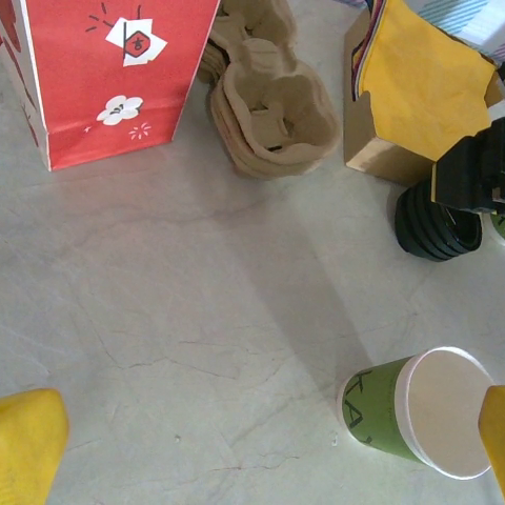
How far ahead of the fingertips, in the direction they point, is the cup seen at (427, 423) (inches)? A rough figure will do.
7 in
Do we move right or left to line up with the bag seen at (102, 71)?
left
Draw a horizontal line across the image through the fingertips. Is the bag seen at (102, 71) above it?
yes
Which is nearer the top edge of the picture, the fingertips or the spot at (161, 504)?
the fingertips
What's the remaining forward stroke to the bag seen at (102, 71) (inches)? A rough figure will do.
9 in
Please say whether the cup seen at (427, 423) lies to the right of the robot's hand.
yes
